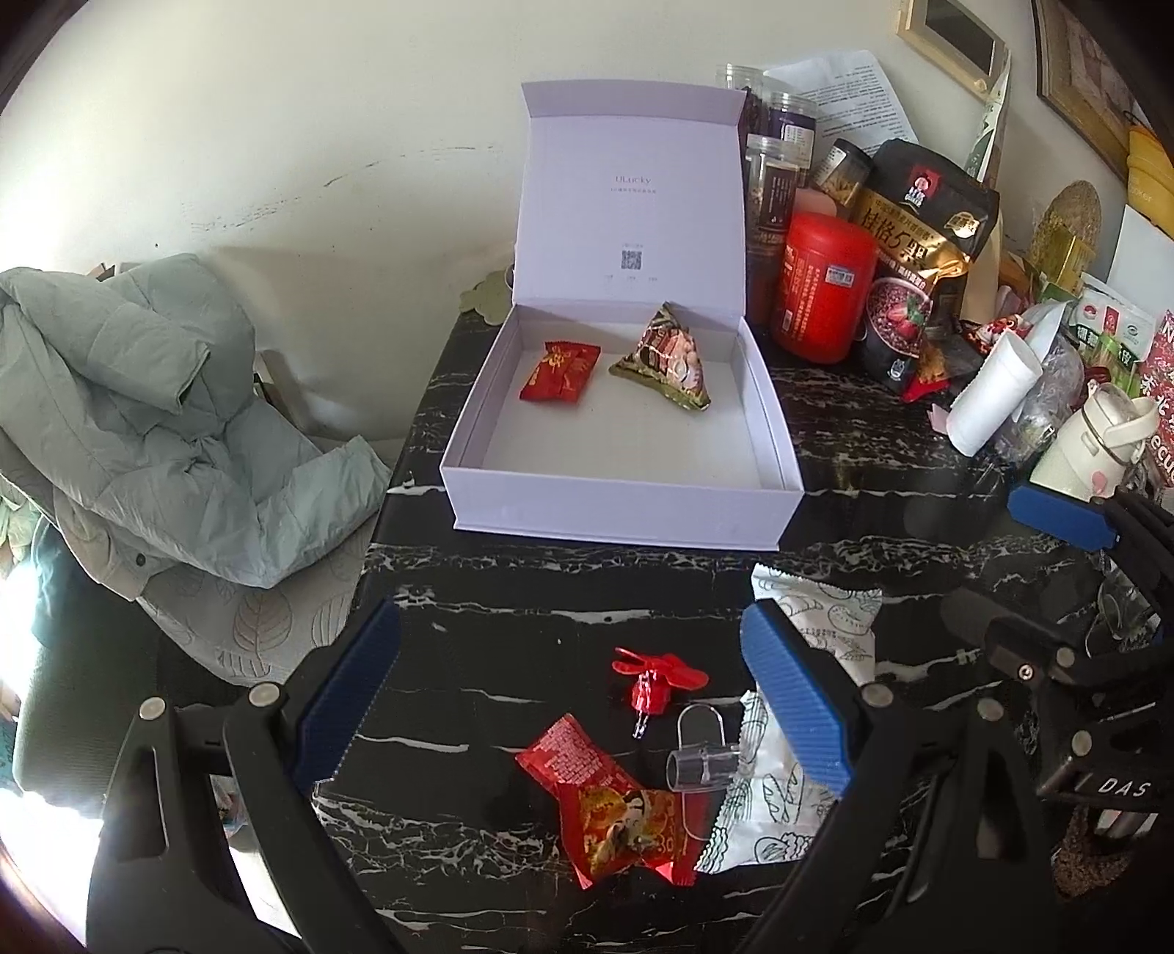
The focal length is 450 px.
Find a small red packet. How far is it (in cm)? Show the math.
Location: (560, 376)
Edge pixels: (538, 362), (585, 385)
Span in pixels = sqrt((585 - 538)**2 + (385 - 362)**2) = 52 px
True span ~ 4.6 cm
Depth = focal length * true span / span in pixels = 450 * 4.6 / 52 = 39.8 cm
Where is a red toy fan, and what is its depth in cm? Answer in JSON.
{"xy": [658, 674], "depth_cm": 21.1}
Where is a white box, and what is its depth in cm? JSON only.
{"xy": [629, 166], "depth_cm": 37.8}
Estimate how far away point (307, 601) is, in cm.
55.4
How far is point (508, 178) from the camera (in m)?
0.506
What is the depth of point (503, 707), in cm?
22.3
